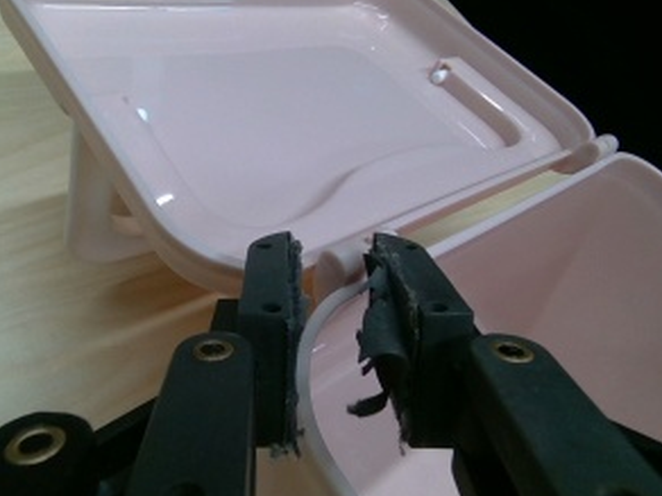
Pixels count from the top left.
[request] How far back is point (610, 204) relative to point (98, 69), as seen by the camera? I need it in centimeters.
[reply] Taking point (98, 69) as the reference, point (610, 204) is farther away by 5.4 centimetres.
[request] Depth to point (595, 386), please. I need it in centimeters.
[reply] The estimated depth of point (595, 386) from the camera is 25.9 centimetres.
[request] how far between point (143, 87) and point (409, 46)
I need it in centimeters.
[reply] Point (143, 87) and point (409, 46) sit about 16.2 centimetres from each other.
